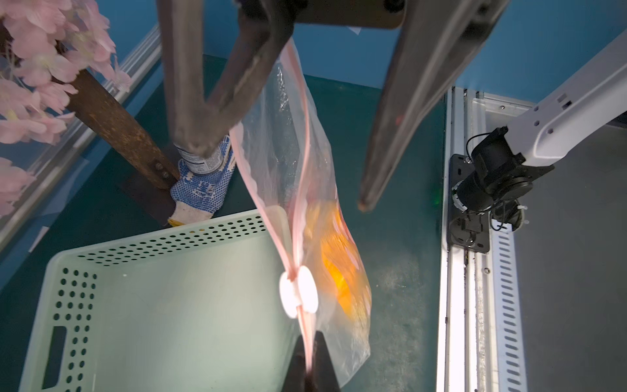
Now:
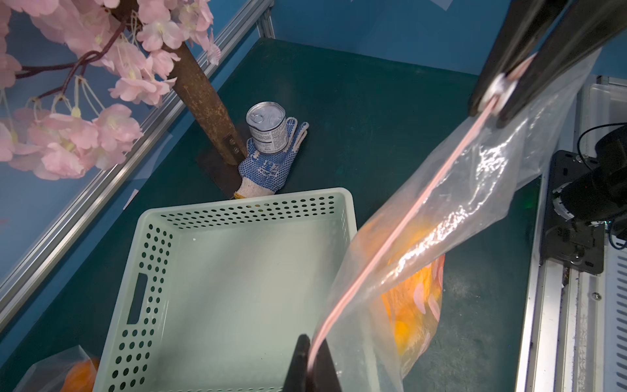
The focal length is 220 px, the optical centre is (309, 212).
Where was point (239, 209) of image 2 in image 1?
[172, 237]
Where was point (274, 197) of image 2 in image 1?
[209, 221]
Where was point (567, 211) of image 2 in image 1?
[462, 204]
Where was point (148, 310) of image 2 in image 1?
[71, 366]
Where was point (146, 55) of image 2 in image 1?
[30, 90]
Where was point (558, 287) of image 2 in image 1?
[461, 268]
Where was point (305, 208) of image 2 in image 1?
[243, 227]
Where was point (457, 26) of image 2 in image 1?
[369, 49]
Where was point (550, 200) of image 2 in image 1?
[450, 196]
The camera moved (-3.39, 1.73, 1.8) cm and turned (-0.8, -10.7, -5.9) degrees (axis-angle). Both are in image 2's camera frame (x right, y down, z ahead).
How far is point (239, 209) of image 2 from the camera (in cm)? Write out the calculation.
Same point in image 1: (172, 237)
Lens distortion: small
Without the rotation = (172, 237) rotated by (0.8, 10.7, 5.9) degrees = (222, 221)
Parallax in x = 222 − 239 = -17 px
Pixels from centre = 222 − 309 = -87 px
Depth = (focal length × move right − pixels from centre × move ahead) ÷ parallax = (220 × (-3.39) − (-87) × 1.8) ÷ (-17) = (-745.8 − (-156.6)) ÷ (-17) = -589.2 ÷ (-17) = 34.7 cm
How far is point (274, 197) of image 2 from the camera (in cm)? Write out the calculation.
Same point in image 1: (209, 221)
Lens distortion: small
Without the rotation = (209, 221) rotated by (0.8, 10.7, 5.9) degrees = (255, 210)
Parallax in x = 255 − 274 = -19 px
Pixels from centre = 255 − 309 = -54 px
Depth = (focal length × move right − pixels from centre × move ahead) ÷ parallax = (220 × (-3.39) − (-54) × 1.8) ÷ (-19) = (-745.8 − (-97.2)) ÷ (-19) = -648.6 ÷ (-19) = 34.1 cm
